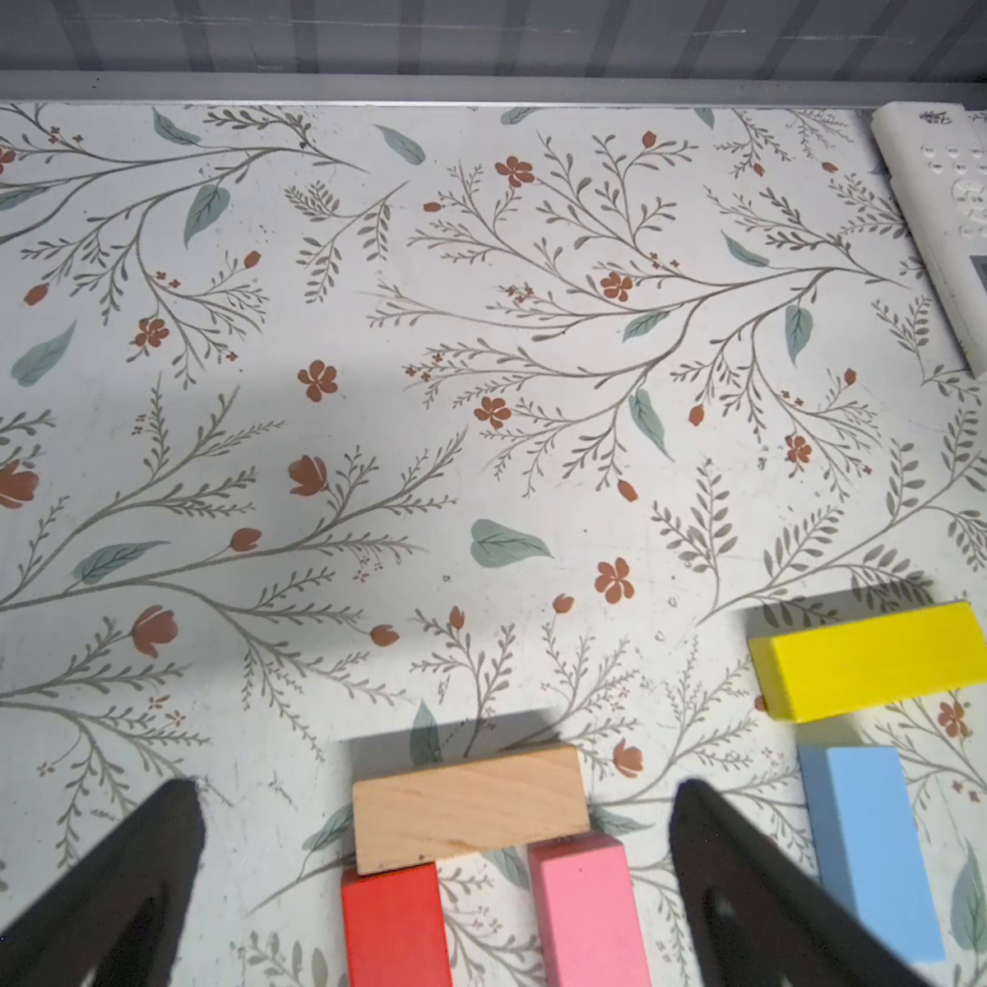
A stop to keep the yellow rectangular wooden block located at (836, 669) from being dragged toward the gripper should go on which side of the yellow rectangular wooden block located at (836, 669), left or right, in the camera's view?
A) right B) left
B) left
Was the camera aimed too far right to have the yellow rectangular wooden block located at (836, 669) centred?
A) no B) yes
A) no
